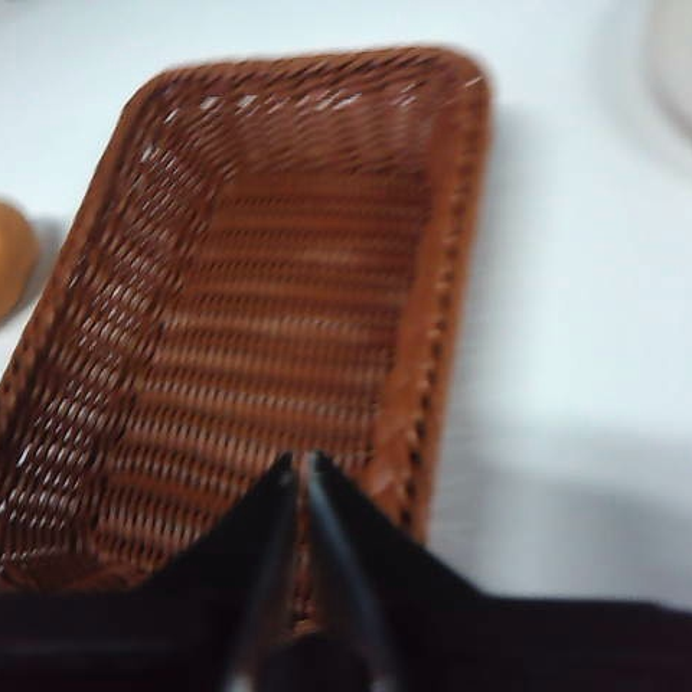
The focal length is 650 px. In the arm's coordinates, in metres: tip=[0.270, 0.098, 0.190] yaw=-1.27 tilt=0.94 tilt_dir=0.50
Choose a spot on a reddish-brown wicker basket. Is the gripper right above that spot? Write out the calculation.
Reddish-brown wicker basket: pixel (250, 302)
Going straight down, the gripper lands at: (410, 627)
Offset right in the picture: about -0.068 m
Offset up in the picture: about 0.154 m
Picture right, in the arm's axes = (cos(yaw), sin(yaw)) = (cos(-1.27), sin(-1.27)) = (0.296, -0.955)
Picture up, in the arm's axes = (-sin(yaw), cos(yaw)) = (0.955, 0.296)
Move = offset right * picture right + offset up * picture up = -0.068 * (0.296, -0.955) + 0.154 * (0.955, 0.296) = (0.127, 0.111) m
Target = tip + move = (0.270, 0.098) + (0.127, 0.111) = (0.397, 0.209) m
Distance to move = sqrt(0.127^2 + 0.111^2) = 0.169 m
Lined up (within 0.02 m)? 0.169 >= 0.02, so no
